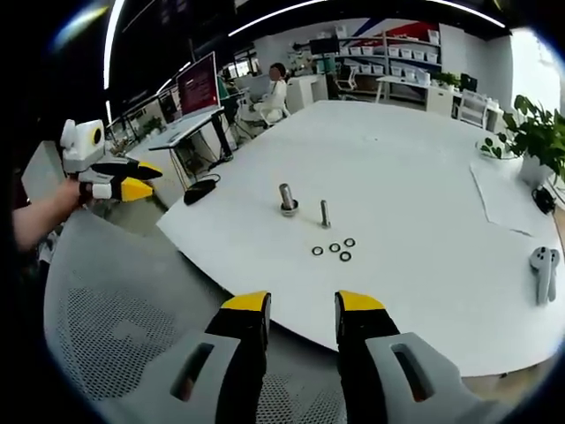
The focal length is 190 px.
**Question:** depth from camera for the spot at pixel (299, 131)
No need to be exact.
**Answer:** Around 71 cm.

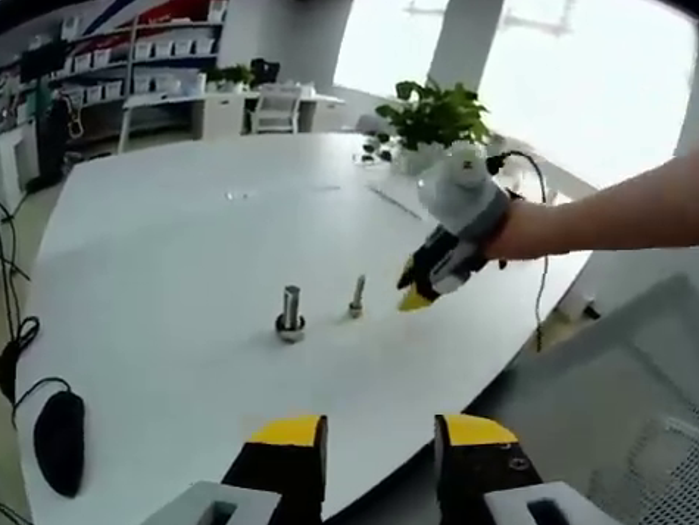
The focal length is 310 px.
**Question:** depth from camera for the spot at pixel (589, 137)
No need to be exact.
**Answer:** Around 181 cm.

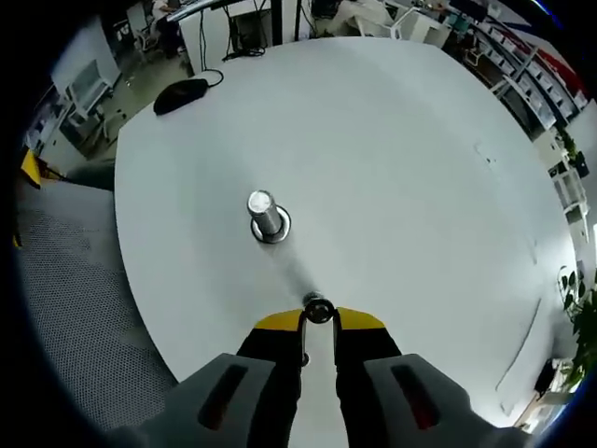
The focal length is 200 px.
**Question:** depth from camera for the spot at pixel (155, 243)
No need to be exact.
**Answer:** Around 18 cm.

